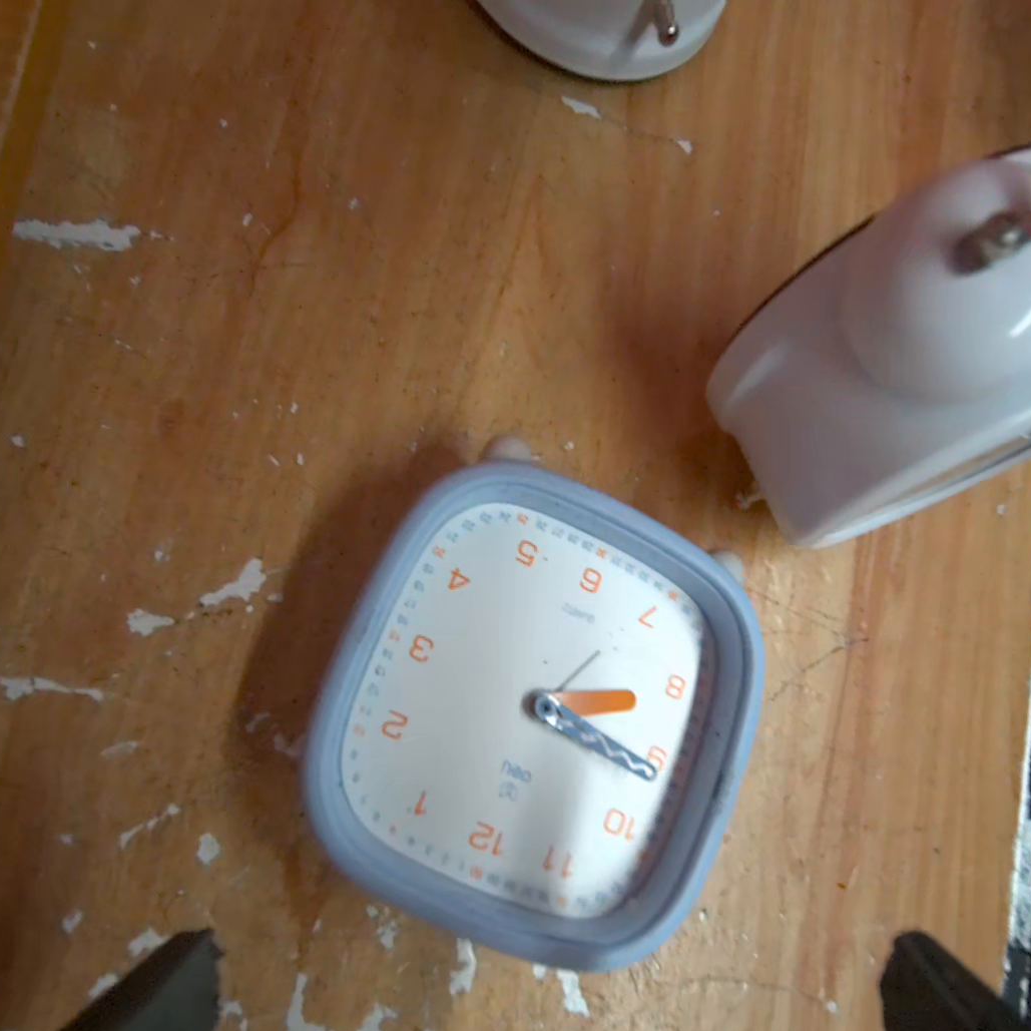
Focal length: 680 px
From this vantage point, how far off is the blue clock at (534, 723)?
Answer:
approx. 157 millimeters
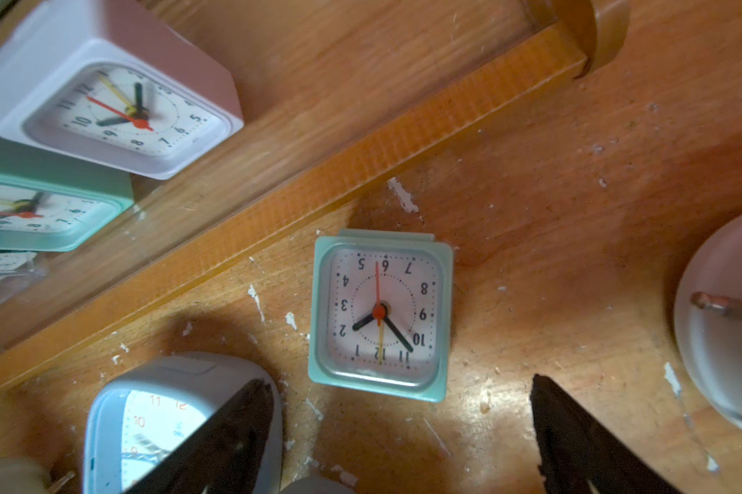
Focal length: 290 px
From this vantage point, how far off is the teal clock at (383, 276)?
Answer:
approx. 123 millimeters
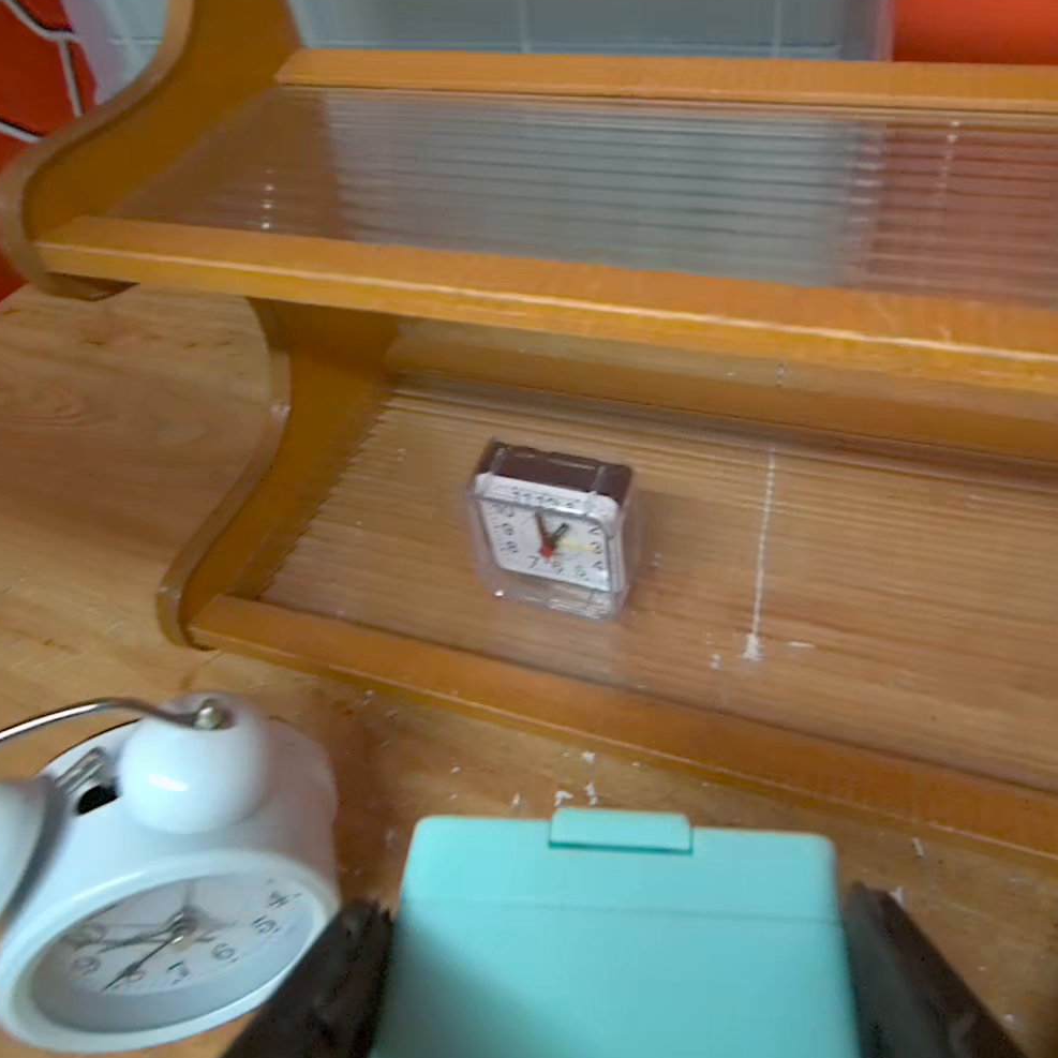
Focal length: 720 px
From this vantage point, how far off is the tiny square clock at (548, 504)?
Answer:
approx. 260 millimeters
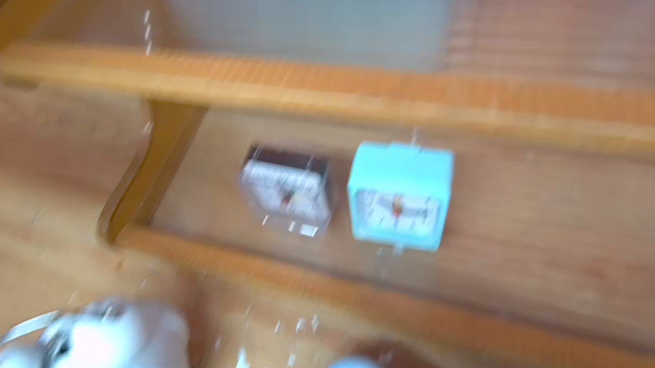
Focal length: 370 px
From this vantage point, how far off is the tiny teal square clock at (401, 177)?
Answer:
approx. 218 millimeters
